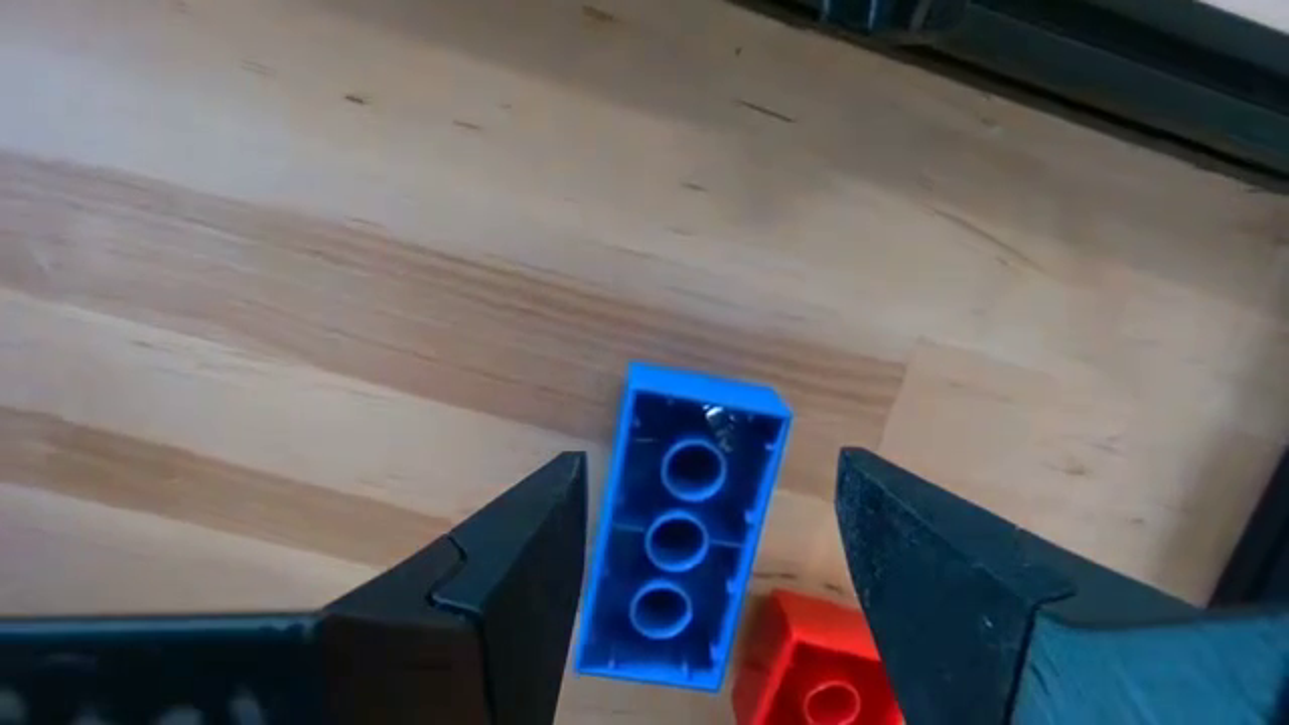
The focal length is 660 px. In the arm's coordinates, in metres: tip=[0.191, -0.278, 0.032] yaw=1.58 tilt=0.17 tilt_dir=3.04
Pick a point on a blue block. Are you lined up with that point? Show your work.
Blue block: at (681, 528)
Spot straight below the gripper: (709, 446)
Offset right in the picture ~ -0.004 m
Offset up in the picture ~ -0.018 m
Picture right, in the arm's axes = (cos(yaw), sin(yaw)) = (cos(1.58), sin(1.58)) = (-0.009, 1.000)
Picture up, in the arm's axes = (-sin(yaw), cos(yaw)) = (-1.000, -0.009)
Move = offset right * picture right + offset up * picture up = -0.004 * (-0.009, 1.000) + (-0.018) * (-1.000, -0.009) = (0.018, -0.004) m
Goal = tip + move = (0.191, -0.278) + (0.018, -0.004) = (0.209, -0.282) m
Distance to move = sqrt(0.018**2 + (-0.004)**2) = 0.018 m
Lined up (within 0.02 m)? 0.018 < 0.02, so yes
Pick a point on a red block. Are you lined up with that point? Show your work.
Red block: at (818, 675)
Spot straight below the gripper: (709, 446)
Offset right in the picture ~ 0.027 m
Offset up in the picture ~ -0.059 m
Picture right, in the arm's axes = (cos(yaw), sin(yaw)) = (cos(1.58), sin(1.58)) = (-0.009, 1.000)
Picture up, in the arm's axes = (-sin(yaw), cos(yaw)) = (-1.000, -0.009)
Move = offset right * picture right + offset up * picture up = 0.027 * (-0.009, 1.000) + (-0.059) * (-1.000, -0.009) = (0.059, 0.028) m
Goal = tip + move = (0.191, -0.278) + (0.059, 0.028) = (0.250, -0.250) m
Distance to move = sqrt(0.059**2 + 0.028**2) = 0.065 m
Lined up (within 0.02 m)? 0.065 >= 0.02, so no
